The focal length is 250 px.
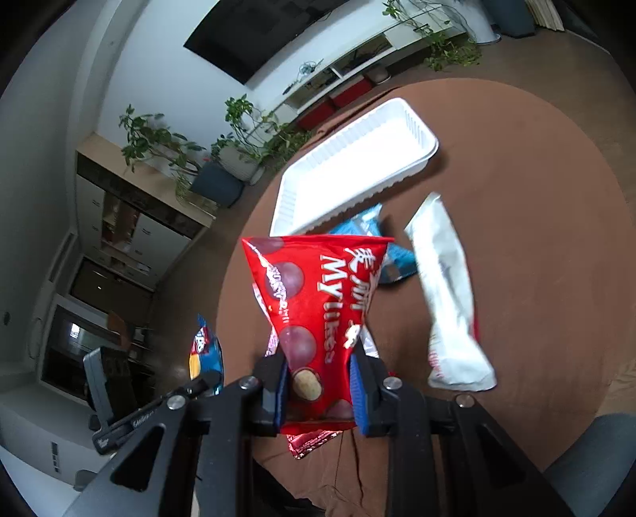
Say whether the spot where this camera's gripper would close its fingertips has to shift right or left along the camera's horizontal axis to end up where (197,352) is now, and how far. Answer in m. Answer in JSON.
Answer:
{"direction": "left", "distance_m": 0.123}

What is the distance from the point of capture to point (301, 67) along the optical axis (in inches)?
58.79

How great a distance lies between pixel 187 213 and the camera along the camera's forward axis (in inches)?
105.67

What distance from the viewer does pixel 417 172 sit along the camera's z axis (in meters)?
0.264

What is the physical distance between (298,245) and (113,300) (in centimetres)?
497.9

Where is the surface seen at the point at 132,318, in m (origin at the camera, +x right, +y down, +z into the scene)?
(-3.360, 0.817, 3.437)

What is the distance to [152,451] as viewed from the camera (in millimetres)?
46

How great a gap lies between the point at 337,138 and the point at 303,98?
1854 millimetres

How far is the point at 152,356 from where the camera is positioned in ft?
9.231

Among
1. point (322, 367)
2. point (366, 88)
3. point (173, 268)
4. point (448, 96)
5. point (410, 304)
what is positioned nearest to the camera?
point (322, 367)

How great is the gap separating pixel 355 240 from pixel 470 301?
12.4cm

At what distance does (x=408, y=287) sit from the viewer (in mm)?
224

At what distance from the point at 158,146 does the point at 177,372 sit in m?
2.344

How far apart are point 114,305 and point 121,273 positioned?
690mm

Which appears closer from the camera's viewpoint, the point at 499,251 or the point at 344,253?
the point at 344,253

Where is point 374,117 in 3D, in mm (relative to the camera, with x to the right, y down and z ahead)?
(97, -270, 348)

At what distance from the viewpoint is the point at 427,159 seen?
240 mm

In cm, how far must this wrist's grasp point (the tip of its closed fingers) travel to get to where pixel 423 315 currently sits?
11.7

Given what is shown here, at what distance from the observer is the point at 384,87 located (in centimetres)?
144.3

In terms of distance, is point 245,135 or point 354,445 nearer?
point 354,445

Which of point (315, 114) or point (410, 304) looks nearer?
point (410, 304)

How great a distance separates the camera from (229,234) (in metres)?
2.199

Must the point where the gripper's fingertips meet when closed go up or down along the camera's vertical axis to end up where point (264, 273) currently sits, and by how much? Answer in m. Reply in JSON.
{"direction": "up", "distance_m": 0.037}

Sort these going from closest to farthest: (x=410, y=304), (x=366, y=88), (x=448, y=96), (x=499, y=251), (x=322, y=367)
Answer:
(x=322, y=367) → (x=499, y=251) → (x=410, y=304) → (x=448, y=96) → (x=366, y=88)

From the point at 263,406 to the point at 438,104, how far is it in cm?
44.6

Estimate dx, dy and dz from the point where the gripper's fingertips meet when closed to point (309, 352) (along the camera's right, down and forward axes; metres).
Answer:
(-0.005, -0.005, -0.034)

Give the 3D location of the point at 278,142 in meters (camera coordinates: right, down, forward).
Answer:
(-0.353, -1.172, 1.923)
